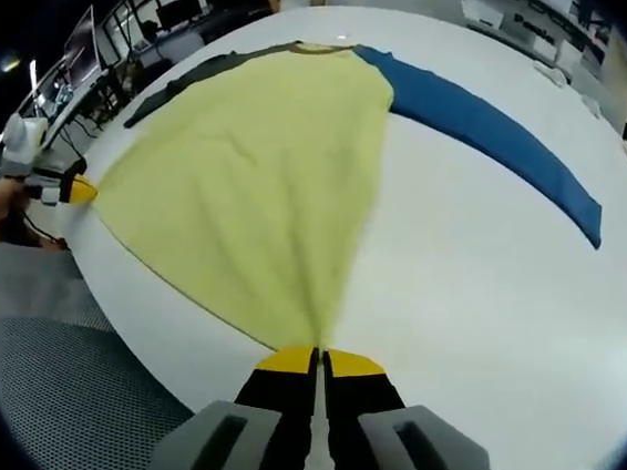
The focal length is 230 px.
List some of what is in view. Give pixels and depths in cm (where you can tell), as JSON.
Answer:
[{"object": "collar", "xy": [320, 47], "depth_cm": 30.5}, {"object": "grey mesh floor mat", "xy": [72, 385]}]

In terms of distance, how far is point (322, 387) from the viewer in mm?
109

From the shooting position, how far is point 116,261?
167mm

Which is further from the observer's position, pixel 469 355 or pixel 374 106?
pixel 374 106

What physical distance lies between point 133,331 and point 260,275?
4.82 inches

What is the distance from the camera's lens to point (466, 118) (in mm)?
190

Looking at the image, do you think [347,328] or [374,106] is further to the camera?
[374,106]

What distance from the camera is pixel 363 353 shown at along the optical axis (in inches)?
4.53

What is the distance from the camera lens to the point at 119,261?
16.7 cm

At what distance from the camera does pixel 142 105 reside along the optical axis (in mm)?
321

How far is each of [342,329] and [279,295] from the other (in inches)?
1.64

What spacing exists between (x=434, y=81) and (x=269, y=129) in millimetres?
225

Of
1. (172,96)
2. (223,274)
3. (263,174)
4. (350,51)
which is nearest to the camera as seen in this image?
(223,274)

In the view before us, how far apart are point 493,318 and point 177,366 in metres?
0.210

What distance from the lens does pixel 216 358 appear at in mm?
122

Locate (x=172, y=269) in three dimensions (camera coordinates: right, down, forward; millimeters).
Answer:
(-107, 26, 152)

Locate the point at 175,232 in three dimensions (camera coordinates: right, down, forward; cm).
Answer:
(-11.2, -0.3, 16.7)

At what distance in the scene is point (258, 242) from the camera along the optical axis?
15.2 centimetres
